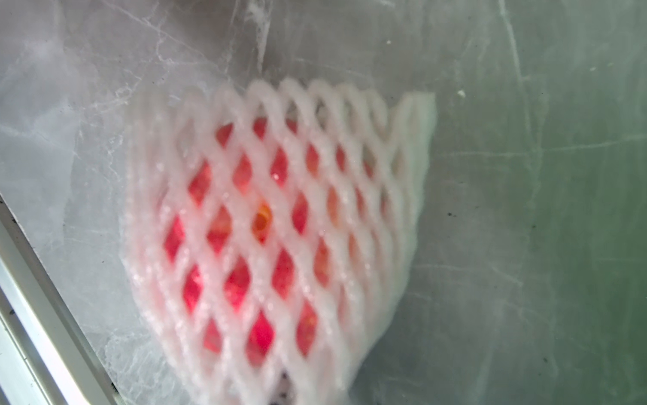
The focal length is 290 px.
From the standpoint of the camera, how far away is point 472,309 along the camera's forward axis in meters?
0.121

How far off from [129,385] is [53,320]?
55 mm

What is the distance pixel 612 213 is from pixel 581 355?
5.1 centimetres

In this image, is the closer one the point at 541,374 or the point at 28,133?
the point at 541,374

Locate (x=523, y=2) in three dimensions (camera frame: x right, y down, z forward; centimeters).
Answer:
(7.9, -7.5, 12.5)

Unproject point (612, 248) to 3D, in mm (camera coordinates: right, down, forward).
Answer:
(106, 16, 119)

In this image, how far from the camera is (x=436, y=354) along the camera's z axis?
121 mm

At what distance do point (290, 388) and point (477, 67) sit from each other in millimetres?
130

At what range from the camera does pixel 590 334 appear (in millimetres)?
118

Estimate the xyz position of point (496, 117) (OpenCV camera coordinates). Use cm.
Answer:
(6.8, -3.2, 12.4)

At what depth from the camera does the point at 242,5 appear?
134 millimetres

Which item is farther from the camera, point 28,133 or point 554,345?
point 28,133

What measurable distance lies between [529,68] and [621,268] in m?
0.078

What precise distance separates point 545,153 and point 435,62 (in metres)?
0.054

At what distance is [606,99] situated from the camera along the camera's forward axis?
122mm

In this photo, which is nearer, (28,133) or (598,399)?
(598,399)

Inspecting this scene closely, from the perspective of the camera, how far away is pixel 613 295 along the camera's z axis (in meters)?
0.118

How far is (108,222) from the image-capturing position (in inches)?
5.27

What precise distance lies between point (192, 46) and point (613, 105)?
6.97 inches

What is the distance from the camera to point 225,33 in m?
0.134

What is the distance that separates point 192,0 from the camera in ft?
0.449
